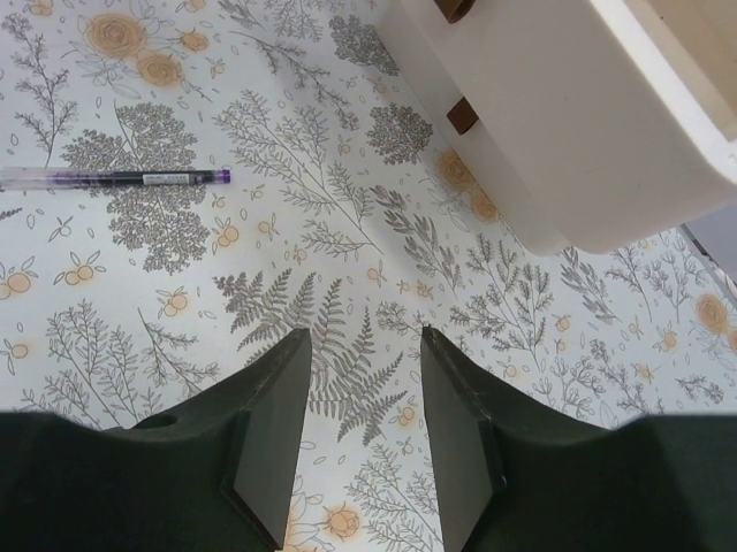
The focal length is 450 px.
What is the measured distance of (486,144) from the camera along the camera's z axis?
0.360m

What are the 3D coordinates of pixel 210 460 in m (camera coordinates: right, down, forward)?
(-0.020, 0.023, 0.058)

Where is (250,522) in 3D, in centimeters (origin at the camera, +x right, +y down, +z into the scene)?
(-2.0, 4.2, 7.7)

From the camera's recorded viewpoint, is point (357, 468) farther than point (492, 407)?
Yes

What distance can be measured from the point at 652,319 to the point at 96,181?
47.0cm

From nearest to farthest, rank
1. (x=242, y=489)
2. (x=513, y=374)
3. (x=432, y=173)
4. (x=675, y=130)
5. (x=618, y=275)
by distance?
1. (x=242, y=489)
2. (x=675, y=130)
3. (x=513, y=374)
4. (x=432, y=173)
5. (x=618, y=275)

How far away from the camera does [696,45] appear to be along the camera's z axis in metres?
0.264

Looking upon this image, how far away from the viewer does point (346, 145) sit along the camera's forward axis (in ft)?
1.214

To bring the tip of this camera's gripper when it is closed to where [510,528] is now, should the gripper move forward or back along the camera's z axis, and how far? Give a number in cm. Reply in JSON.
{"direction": "back", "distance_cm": 8.5}

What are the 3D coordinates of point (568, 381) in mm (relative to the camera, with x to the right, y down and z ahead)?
(164, 83, 371)

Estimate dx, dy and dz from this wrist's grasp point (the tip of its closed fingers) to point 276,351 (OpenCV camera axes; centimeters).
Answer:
(-2.3, 0.0, -2.9)

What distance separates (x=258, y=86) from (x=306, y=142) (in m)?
0.060

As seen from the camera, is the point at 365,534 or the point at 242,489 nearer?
the point at 242,489

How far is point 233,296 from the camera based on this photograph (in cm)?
31.4

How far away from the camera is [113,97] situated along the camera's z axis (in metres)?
0.326

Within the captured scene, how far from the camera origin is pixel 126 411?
0.277 metres

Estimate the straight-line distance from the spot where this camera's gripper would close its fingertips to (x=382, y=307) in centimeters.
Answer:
19.4

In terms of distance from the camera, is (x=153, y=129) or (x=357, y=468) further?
(x=153, y=129)

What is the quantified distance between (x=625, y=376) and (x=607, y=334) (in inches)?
1.54

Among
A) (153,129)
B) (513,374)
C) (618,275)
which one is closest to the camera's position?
(153,129)

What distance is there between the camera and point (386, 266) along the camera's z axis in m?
0.352

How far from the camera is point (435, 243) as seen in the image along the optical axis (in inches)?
14.57

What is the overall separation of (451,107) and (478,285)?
0.150 m

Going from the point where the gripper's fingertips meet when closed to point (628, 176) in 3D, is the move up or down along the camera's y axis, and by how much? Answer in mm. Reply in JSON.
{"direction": "up", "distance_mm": 60}

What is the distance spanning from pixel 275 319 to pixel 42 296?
0.146 meters

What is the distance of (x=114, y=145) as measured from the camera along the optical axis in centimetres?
31.7

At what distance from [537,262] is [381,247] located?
14.2cm
